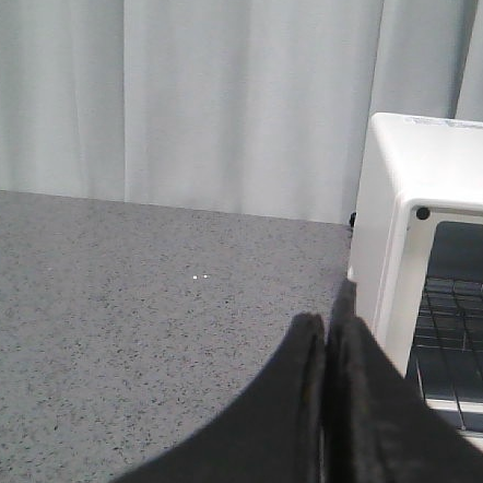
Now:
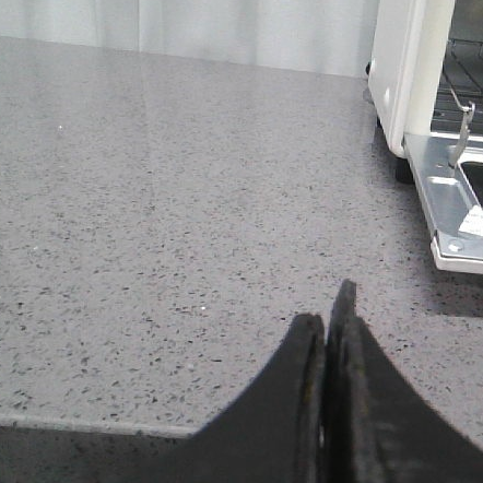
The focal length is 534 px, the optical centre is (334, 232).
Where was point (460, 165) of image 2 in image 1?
hidden
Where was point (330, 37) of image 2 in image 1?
[314, 189]
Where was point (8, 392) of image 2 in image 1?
out of view
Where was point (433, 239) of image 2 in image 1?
out of view
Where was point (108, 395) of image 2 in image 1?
out of view
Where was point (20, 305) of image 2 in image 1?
out of view
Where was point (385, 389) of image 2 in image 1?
on the gripper
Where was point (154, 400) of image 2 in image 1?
out of view
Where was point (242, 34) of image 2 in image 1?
[226, 186]
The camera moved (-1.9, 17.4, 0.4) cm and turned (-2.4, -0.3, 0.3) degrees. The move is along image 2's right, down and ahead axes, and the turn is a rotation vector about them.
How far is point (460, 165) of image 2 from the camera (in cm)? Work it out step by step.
Match in image 1: hidden, so can't triangulate
Depth by eye ~ 33.9 cm
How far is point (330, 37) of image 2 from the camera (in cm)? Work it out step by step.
Match in image 1: (314, 189)
Lens distortion: small
Corrected for the turn = (314, 189) rotated by (2.4, 0.3, -0.3) degrees = (316, 167)
Disparity in y = 167 - 37 = 130 px
Pixels from centre = 167 - 232 = -65 px
Depth = (focal length * move down - pixels from centre * move ahead) / disparity = (534 * 17.4 - (-65) * 0.4) / 130 = (9291.6 - (-26)) / 130 = 9317.6 / 130 = 71.7 cm
